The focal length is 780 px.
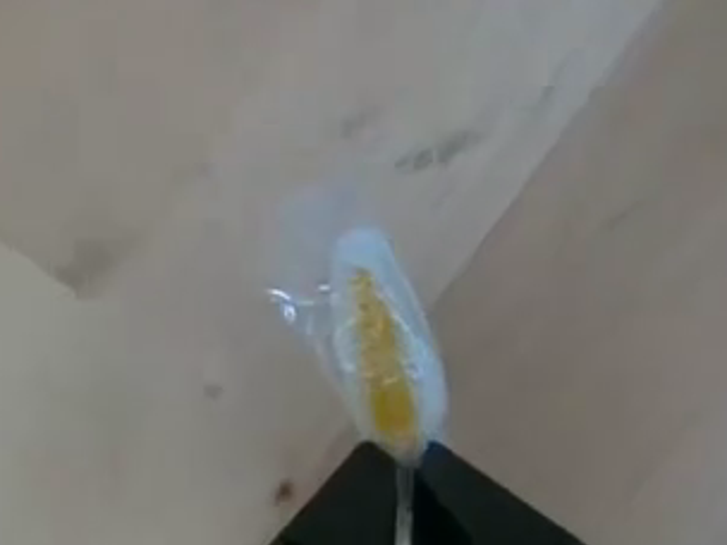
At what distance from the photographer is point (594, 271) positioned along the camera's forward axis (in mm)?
132

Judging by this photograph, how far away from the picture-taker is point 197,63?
0.428 feet

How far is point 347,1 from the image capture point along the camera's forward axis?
0.434 feet

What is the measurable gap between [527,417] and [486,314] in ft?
0.061

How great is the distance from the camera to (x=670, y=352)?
0.433 feet

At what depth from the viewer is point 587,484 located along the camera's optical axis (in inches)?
5.11

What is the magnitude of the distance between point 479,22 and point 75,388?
0.091 meters

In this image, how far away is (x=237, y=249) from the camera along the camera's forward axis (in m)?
0.129

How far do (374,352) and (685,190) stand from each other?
0.194 feet

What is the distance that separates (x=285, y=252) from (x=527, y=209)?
4.1 cm

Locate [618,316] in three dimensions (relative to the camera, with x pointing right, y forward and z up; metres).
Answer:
(0.042, 0.132, -0.008)

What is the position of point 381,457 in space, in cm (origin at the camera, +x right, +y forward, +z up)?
(0.2, 9.9, -2.4)

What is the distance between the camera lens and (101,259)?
0.419 ft

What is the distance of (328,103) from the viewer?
0.131m

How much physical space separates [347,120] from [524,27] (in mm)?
33

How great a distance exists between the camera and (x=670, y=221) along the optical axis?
133mm

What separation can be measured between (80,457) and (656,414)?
9.7 centimetres

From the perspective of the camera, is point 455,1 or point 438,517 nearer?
point 438,517

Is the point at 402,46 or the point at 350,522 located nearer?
the point at 350,522

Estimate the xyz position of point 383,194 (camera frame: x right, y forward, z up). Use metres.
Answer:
(0.003, 0.131, 0.013)

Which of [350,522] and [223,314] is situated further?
[223,314]
